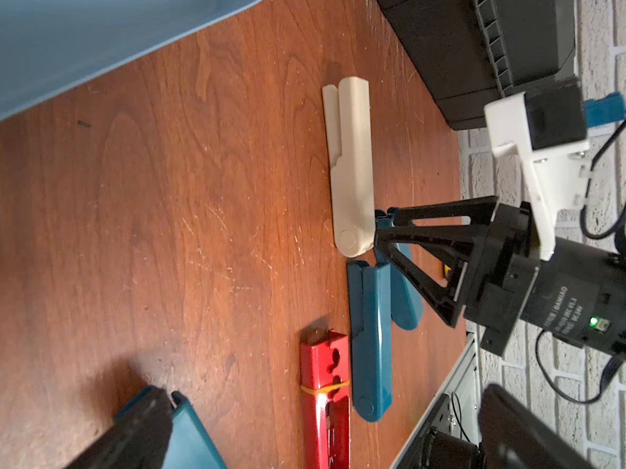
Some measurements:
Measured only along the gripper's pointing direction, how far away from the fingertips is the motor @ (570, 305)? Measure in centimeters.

Approximately 7.8 cm.

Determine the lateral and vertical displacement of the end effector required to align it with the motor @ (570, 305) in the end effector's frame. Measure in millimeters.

It's 138 mm to the right and 37 mm down in the gripper's frame.

